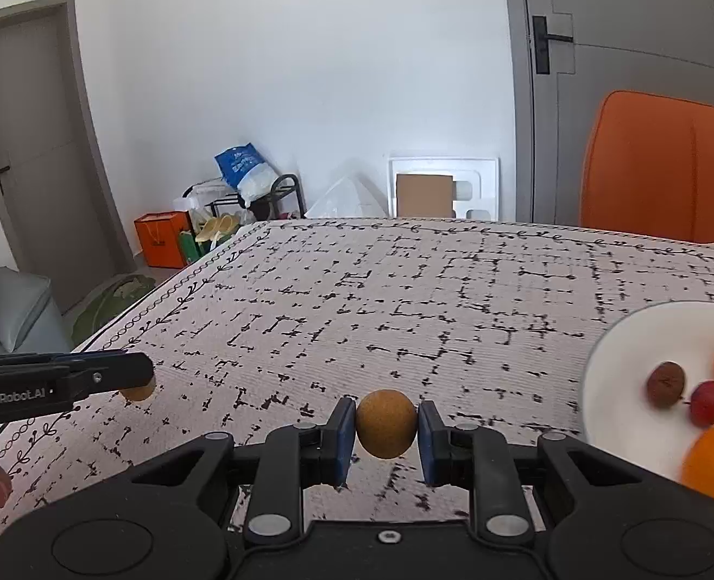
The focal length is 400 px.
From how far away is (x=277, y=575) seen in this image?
4.4 cm

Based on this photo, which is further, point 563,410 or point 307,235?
point 307,235

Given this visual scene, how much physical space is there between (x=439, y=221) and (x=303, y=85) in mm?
1504

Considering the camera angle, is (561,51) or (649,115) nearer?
(649,115)

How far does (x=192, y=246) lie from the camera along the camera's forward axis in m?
2.13

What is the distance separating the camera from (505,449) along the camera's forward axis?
3.18 inches

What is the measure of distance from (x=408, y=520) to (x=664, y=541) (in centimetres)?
14.0

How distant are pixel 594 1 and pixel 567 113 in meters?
0.48

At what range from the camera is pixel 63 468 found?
0.20m

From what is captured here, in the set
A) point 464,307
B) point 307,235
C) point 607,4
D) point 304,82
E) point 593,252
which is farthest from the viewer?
point 304,82

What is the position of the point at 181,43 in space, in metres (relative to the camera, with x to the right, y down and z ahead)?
(-0.962, -1.324, 1.732)

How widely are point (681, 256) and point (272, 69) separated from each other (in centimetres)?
182.9

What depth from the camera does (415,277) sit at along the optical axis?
0.34 metres

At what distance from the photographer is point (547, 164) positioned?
1.41 metres

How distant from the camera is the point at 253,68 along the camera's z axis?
169.2cm

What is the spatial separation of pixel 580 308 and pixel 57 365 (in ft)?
1.06

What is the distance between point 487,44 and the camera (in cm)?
127.8

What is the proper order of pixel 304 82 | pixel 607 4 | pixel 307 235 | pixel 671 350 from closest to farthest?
1. pixel 671 350
2. pixel 307 235
3. pixel 607 4
4. pixel 304 82

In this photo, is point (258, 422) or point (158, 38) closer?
point (258, 422)

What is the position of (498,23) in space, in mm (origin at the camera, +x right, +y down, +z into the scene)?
(505, -1014, 1217)

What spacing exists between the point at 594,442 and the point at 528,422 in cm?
6.3

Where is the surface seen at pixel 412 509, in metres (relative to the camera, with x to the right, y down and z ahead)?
(0.024, 0.100, 0.166)

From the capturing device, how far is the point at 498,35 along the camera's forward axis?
4.082ft
